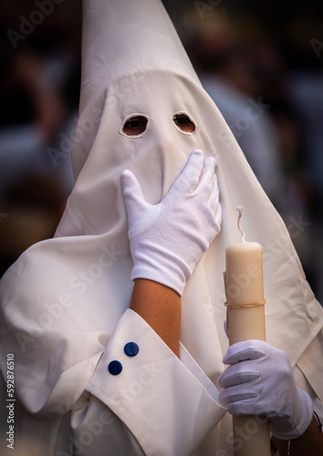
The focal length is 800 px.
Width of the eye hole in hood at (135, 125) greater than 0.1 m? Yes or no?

no

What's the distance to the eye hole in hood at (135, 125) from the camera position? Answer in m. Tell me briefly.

The camera is 1.224 m from the eye hole in hood at (135, 125).

